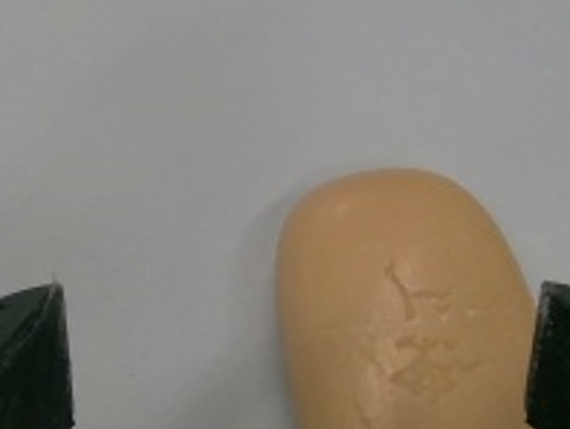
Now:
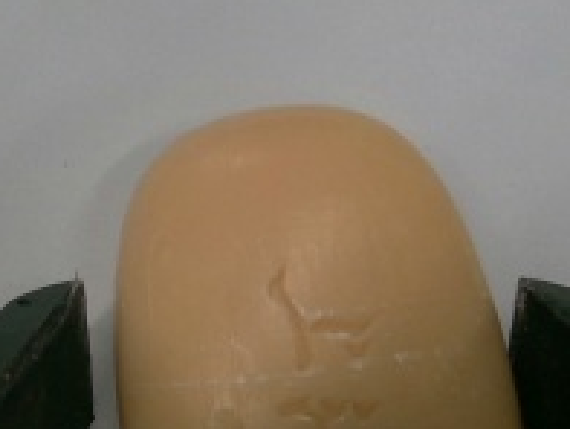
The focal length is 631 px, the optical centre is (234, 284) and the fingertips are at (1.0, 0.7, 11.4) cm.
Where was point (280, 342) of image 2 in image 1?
[394, 305]
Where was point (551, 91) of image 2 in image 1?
[561, 160]
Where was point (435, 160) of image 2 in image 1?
[481, 206]
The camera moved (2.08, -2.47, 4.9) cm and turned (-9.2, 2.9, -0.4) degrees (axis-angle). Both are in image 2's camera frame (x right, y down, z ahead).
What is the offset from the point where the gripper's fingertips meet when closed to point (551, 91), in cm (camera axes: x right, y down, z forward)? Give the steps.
Match in image 1: (561, 160)
Lens distortion: small
Corrected for the turn = (561, 160) rotated by (9.2, -2.9, 0.4) degrees = (536, 57)
Disparity in y = 57 - 91 = -34 px
Pixels from centre = 57 - 284 = -227 px
Depth = (focal length · move down - pixels from centre · move ahead) / disparity = (631 · (-2.47) - (-227) · 4.9) / (-34) = (-1558.57 - (-1112.3)) / (-34) = -446.27 / (-34) = 13.1 cm
Right of the camera = (x - centre x) · depth / focal length = (551 - 234) · 13.1 / 631 = 6.6 cm
Down from the camera = (y - centre y) · depth / focal length = (91 - 284) · 13.1 / 631 = -4.0 cm
From the fingertips = (right, down, depth) - fingertips = (6.6, -4.0, 13.1) - (1.0, 0.7, 11.4) = (5.6, -4.7, 1.7) cm
Between the fingers? no
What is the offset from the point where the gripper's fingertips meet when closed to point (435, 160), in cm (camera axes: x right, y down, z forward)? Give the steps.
Match in image 1: (481, 206)
Lens distortion: small
Corrected for the turn = (481, 206) rotated by (9.2, -2.9, 0.4) degrees = (453, 104)
Disparity in y = 104 - 160 = -56 px
Pixels from centre = 104 - 284 = -180 px
Depth = (focal length · move down - pixels from centre · move ahead) / disparity = (631 · (-2.47) - (-180) · 4.9) / (-56) = (-1558.57 - (-882)) / (-56) = -676.57 / (-56) = 12.1 cm
Right of the camera = (x - centre x) · depth / focal length = (435 - 234) · 12.1 / 631 = 3.9 cm
Down from the camera = (y - centre y) · depth / focal length = (160 - 284) · 12.1 / 631 = -2.4 cm
From the fingertips = (right, down, depth) - fingertips = (3.9, -2.4, 12.1) - (1.0, 0.7, 11.4) = (2.9, -3.1, 0.7) cm
Between the fingers? no
